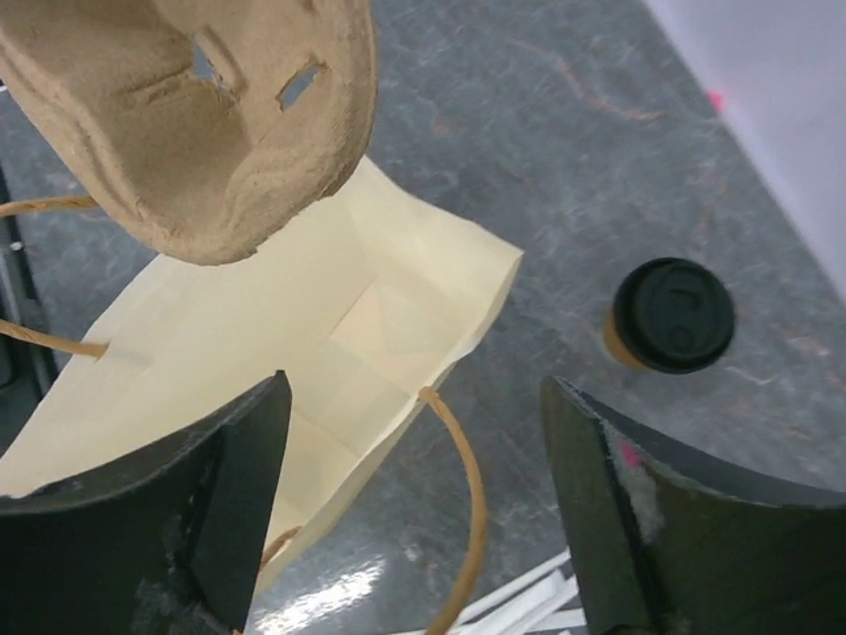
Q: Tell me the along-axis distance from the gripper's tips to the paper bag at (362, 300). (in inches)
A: It's 9.9 in.
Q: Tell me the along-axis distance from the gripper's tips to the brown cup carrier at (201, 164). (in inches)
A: It's 2.0 in.
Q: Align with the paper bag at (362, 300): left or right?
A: Left!
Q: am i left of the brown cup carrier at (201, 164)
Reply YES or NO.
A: NO.
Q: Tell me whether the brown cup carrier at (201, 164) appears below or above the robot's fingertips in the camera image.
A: The brown cup carrier at (201, 164) appears above the robot's fingertips in the camera image.
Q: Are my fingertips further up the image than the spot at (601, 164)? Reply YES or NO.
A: NO.
